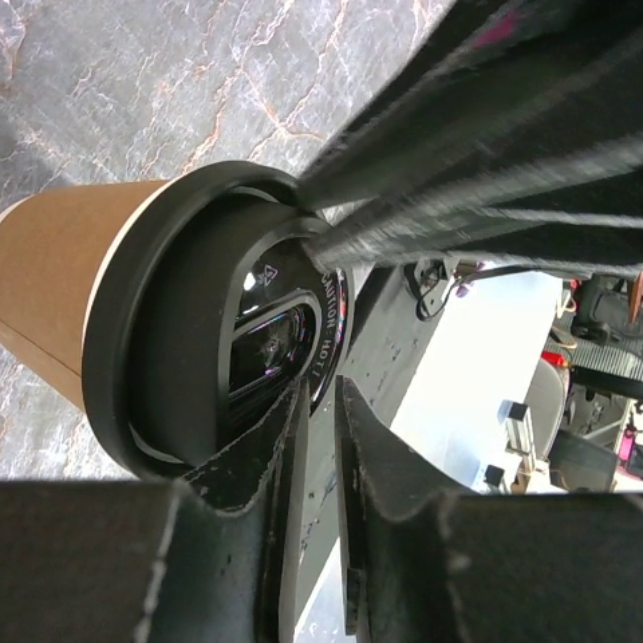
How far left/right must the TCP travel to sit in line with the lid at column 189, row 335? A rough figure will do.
left 1 in
